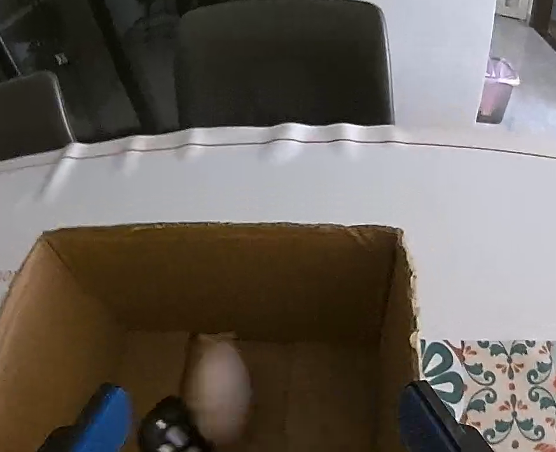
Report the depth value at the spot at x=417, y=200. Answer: 41 cm.
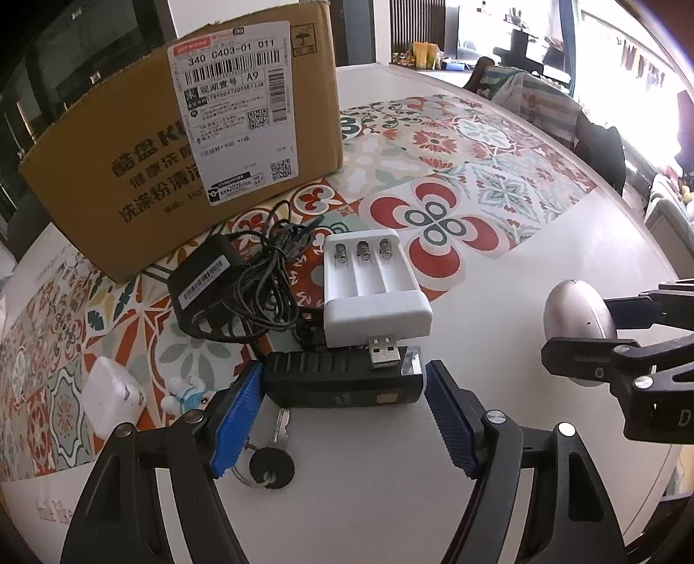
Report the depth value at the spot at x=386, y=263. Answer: 15 cm.
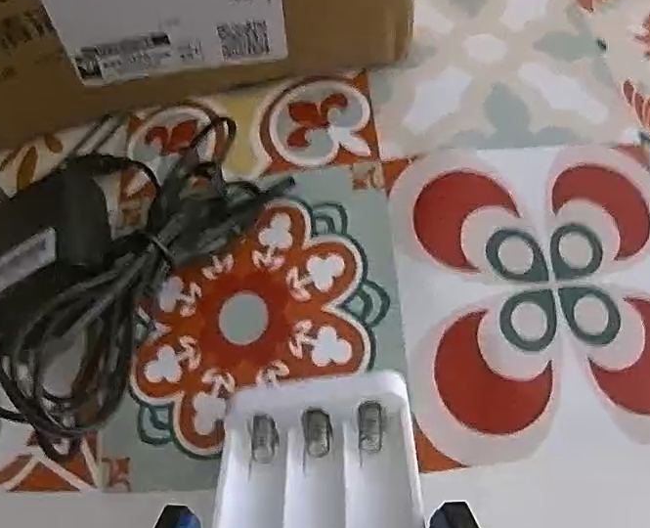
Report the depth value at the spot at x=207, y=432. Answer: 16 cm.
